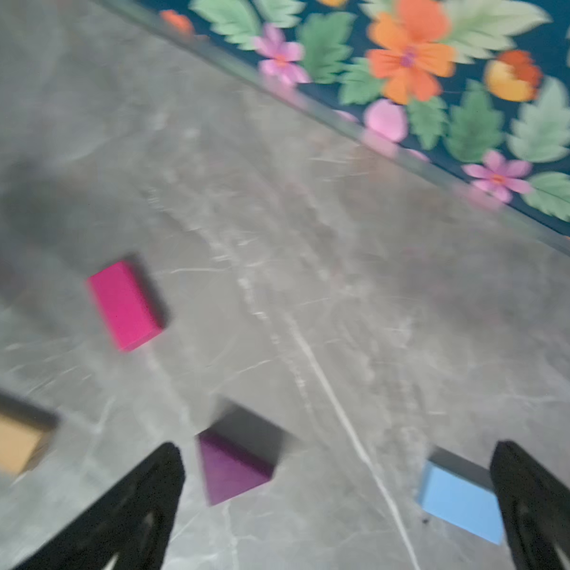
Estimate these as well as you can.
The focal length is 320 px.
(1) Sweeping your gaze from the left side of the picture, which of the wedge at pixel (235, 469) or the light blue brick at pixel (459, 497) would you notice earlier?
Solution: the wedge
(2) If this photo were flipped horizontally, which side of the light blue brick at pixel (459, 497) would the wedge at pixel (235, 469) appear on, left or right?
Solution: right
